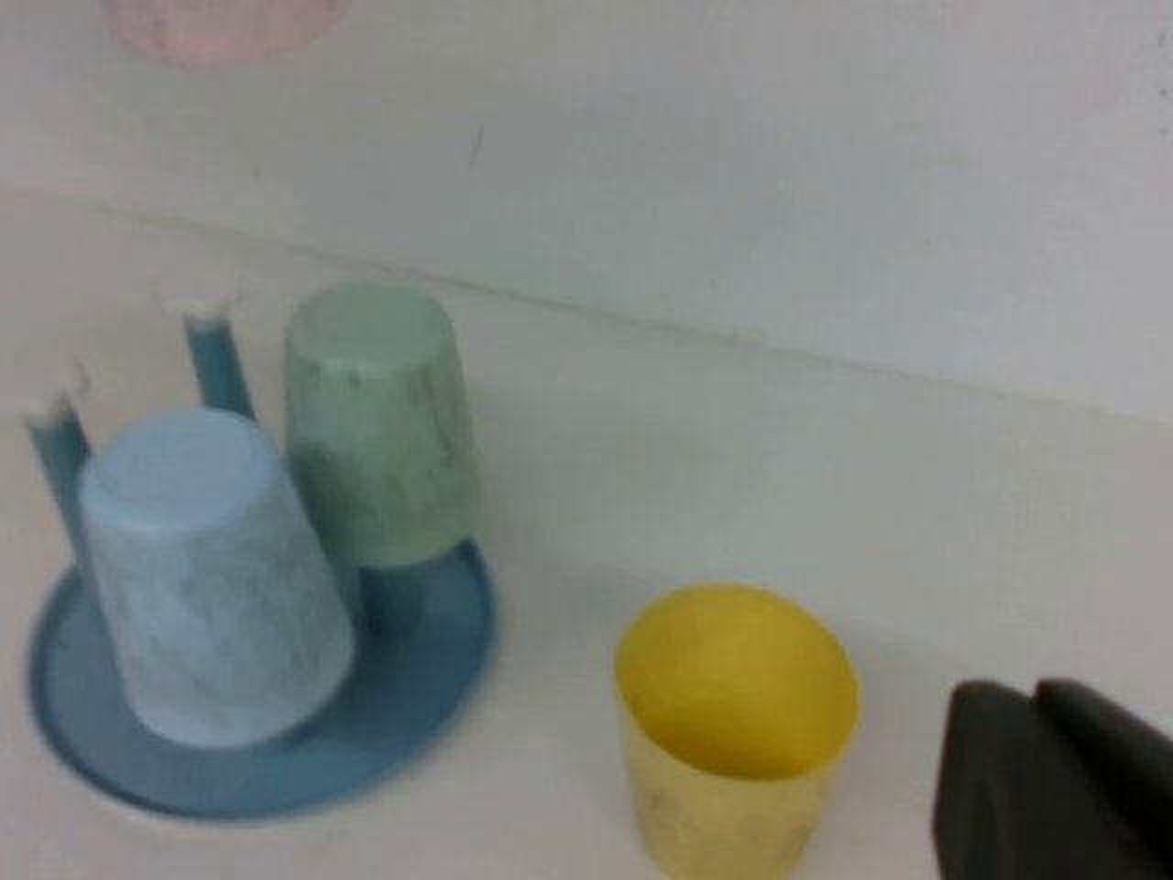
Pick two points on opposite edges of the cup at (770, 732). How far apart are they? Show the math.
Actual size ≈ 7.0 cm
Endpoints: (624, 732), (851, 732)
Size in pixels = 851 - 624 = 227 px
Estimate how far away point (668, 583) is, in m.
0.494
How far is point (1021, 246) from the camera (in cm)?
55.8
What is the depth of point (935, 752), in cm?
43.1
